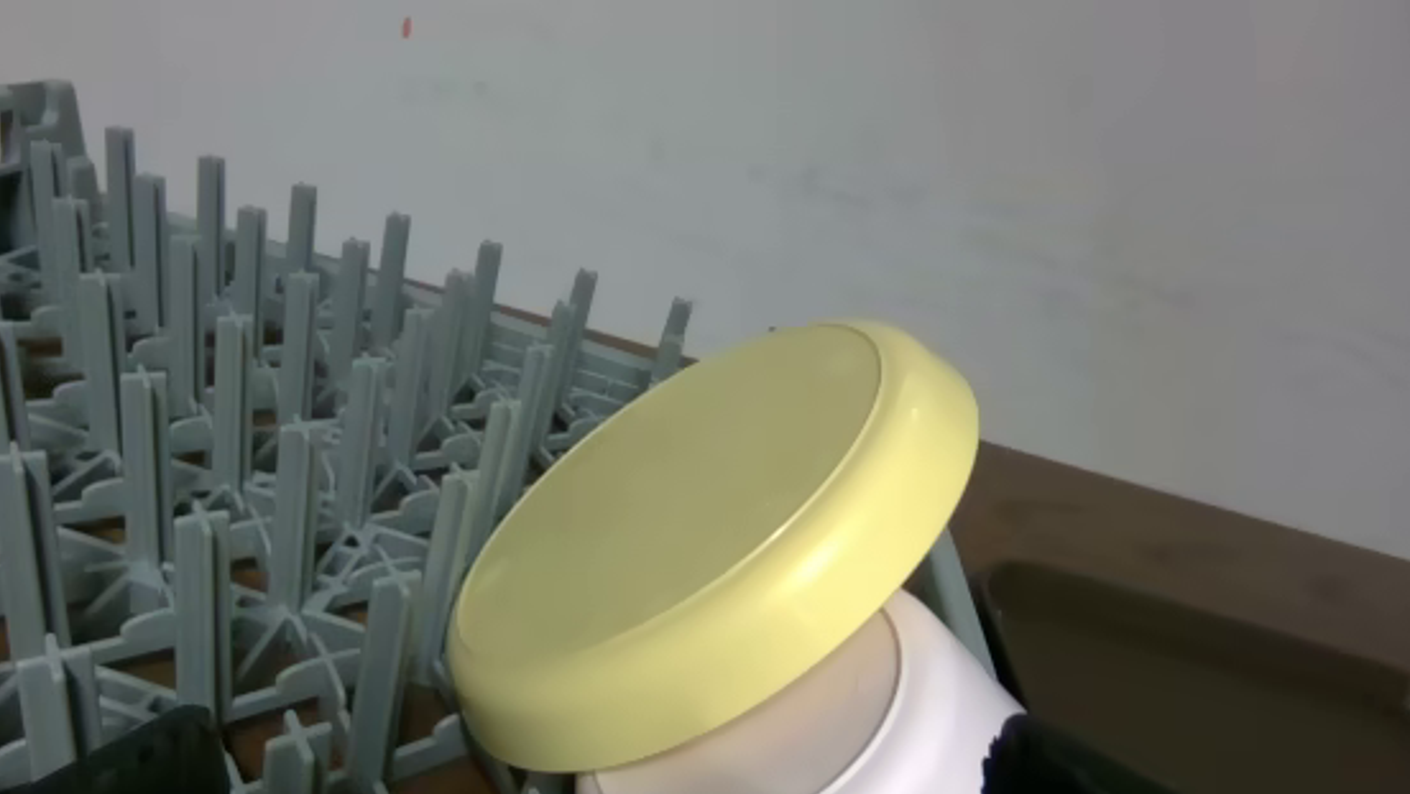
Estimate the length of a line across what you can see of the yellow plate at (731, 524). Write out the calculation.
Actual size ≈ 16.0 cm
Edges: (469, 724), (947, 365)
Apparent size = √((947 − 469)² + (724 − 365)²) = 598 px
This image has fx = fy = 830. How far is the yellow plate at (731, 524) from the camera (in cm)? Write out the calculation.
Distance = focal length × actual size ÷ apparent size = 830 × 16.0 ÷ 598 = 22.2 cm
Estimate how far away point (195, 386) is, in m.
0.388
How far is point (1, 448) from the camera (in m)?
0.279
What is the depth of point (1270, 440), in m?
0.605
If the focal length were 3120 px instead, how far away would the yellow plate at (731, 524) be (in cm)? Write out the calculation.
Distance = focal length × actual size ÷ apparent size = 3120 × 16.0 ÷ 598 = 83.5 cm
